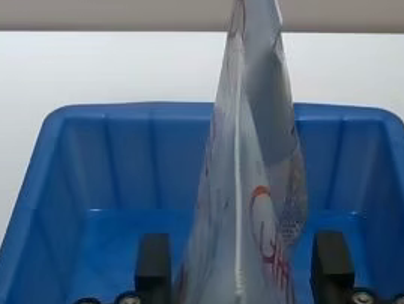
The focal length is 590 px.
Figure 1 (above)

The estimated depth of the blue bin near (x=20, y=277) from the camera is 26.1 centimeters.
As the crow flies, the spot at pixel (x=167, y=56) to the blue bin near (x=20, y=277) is 24.1 centimeters.
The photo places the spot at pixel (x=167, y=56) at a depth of 45.8 centimeters.
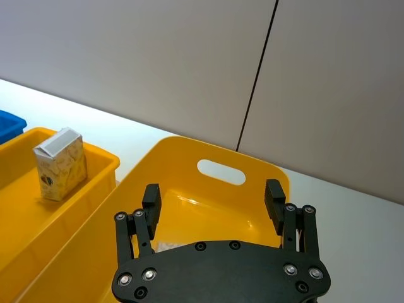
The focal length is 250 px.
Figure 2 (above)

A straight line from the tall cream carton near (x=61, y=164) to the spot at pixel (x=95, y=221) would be 14.0 centimeters long.
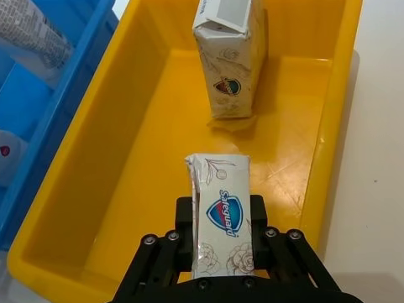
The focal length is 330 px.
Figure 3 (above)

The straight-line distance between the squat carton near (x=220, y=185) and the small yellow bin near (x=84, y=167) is 12.6 centimeters.
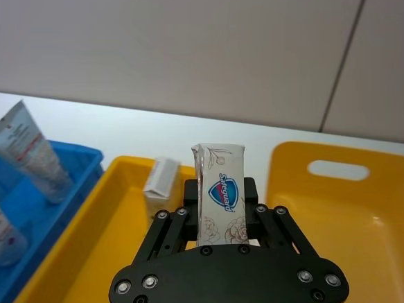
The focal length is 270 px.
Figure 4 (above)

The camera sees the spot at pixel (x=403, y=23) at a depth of 37.6 centimeters.
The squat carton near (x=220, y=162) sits 16.3 centimeters from the camera.
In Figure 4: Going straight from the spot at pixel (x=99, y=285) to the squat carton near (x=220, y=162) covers 30.0 centimeters.
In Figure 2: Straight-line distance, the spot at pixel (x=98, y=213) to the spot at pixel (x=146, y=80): 36.0 centimeters.
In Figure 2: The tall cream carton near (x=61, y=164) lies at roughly 35.5 centimeters from the camera.
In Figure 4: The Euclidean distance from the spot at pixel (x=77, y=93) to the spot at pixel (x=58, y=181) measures 28.8 centimeters.
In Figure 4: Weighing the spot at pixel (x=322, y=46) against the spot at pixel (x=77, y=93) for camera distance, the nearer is the spot at pixel (x=322, y=46).
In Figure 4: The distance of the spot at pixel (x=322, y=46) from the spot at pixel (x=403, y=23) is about 10.8 centimeters.
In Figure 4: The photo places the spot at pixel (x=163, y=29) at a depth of 47.0 centimeters.
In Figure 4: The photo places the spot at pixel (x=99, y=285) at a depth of 36.2 centimeters.
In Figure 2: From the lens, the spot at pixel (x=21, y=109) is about 58.7 centimeters away.
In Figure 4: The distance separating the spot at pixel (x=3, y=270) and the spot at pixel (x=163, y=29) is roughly 43.8 centimeters.
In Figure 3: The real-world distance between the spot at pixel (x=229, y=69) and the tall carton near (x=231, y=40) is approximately 2.5 centimeters.
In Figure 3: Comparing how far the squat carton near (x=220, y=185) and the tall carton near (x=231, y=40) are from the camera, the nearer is the squat carton.
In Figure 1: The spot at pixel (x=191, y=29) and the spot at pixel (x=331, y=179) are 19.7 centimeters apart.
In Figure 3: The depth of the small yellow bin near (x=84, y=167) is 24.4 centimeters.
